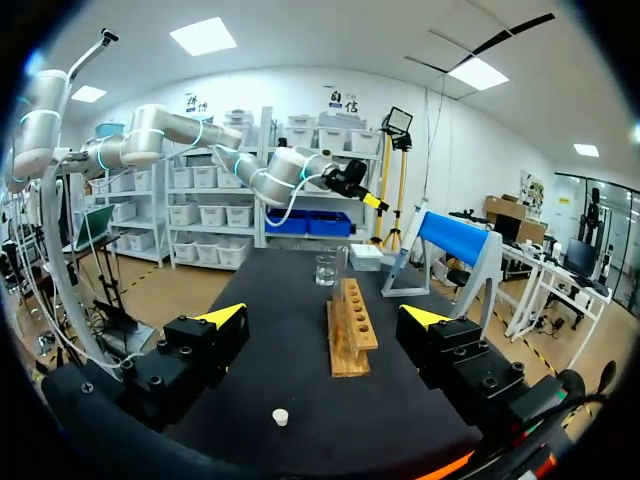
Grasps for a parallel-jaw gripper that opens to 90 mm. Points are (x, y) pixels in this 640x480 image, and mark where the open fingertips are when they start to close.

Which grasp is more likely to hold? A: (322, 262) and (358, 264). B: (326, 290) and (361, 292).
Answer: A

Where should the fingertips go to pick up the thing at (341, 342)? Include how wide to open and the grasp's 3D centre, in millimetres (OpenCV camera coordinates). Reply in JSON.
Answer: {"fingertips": [[332, 268], [371, 261]], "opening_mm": 90, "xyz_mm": [54, 57, 383]}

